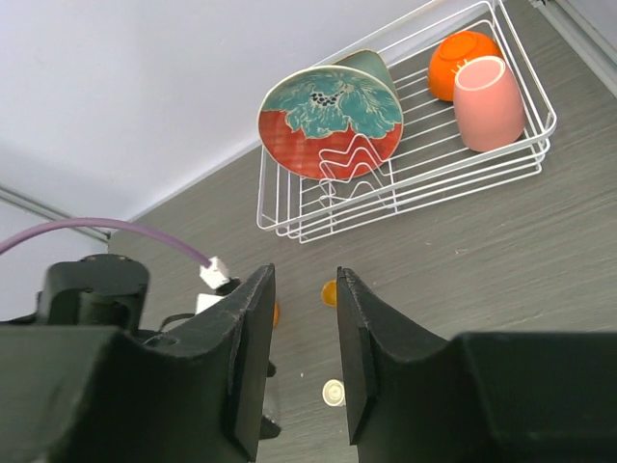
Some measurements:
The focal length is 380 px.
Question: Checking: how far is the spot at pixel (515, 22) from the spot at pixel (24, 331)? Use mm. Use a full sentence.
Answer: Measured in 3D, the distance from the spot at pixel (515, 22) to the spot at pixel (24, 331) is 768 mm.

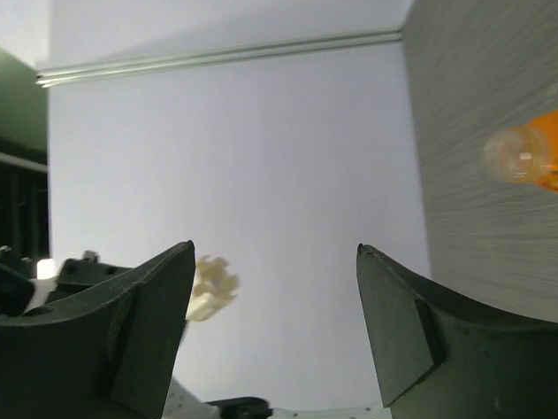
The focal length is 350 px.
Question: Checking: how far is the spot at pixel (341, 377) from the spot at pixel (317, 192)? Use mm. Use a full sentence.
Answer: Measured in 3D, the distance from the spot at pixel (341, 377) to the spot at pixel (317, 192) is 444 mm.

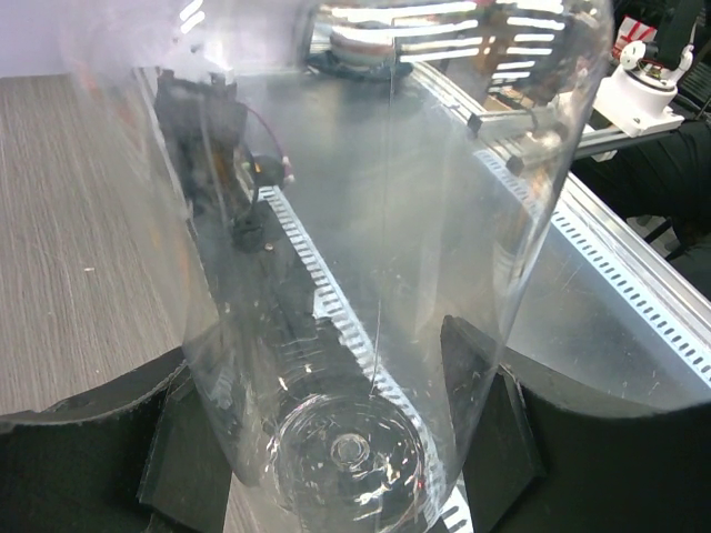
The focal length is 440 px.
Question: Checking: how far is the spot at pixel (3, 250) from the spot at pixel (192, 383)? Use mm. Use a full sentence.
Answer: Measured in 3D, the distance from the spot at pixel (3, 250) to the spot at pixel (192, 383) is 447 mm.

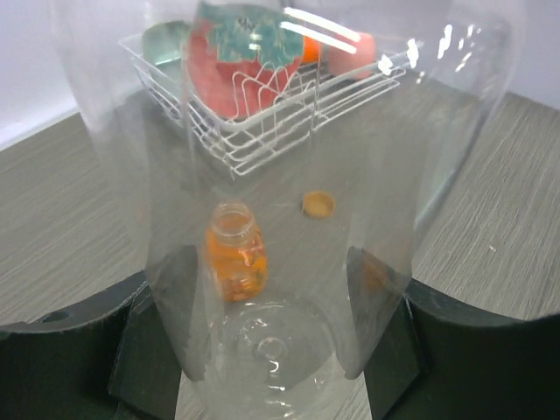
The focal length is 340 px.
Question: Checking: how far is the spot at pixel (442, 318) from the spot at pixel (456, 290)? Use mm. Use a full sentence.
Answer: Measured in 3D, the distance from the spot at pixel (442, 318) to the spot at pixel (456, 290) is 348 mm.

